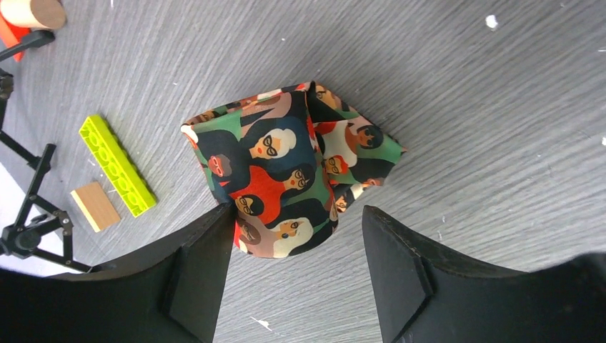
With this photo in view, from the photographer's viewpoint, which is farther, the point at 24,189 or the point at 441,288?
the point at 24,189

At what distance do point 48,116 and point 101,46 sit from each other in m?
0.157

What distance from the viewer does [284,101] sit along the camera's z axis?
4.98 inches

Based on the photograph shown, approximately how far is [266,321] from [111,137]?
218mm

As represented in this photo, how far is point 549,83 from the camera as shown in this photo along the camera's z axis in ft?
0.386

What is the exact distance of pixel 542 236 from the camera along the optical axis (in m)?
0.139

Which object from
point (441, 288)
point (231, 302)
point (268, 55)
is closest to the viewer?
point (441, 288)

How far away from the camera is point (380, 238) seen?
115 millimetres

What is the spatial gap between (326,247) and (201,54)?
5.91 inches

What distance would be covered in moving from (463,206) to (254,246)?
104 mm

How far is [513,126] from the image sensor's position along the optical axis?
0.129 meters

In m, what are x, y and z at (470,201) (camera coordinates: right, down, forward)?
(0.081, 0.014, 0.149)

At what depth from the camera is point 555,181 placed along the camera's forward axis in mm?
129

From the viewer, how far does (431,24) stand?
12.9cm

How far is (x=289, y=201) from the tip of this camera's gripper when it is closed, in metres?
0.018

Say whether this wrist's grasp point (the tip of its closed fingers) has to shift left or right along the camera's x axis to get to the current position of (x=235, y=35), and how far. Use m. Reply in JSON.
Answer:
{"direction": "left", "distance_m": 0.036}

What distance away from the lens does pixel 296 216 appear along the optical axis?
0.135m

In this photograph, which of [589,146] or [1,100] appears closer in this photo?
[589,146]

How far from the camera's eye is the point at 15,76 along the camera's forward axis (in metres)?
0.337

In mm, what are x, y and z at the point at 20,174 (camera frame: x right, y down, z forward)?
(-421, 4, 454)

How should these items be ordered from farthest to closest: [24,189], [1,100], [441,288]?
[24,189], [1,100], [441,288]

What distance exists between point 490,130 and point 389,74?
51mm

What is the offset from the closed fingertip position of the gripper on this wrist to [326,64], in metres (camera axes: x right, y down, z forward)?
(0.015, -0.074, 0.009)

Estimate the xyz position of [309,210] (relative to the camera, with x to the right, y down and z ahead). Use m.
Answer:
(0.003, 0.017, 0.136)

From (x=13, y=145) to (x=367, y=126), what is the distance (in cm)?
41.5

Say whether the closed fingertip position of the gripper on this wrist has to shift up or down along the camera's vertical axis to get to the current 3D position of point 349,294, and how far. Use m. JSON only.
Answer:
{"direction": "down", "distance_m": 0.066}
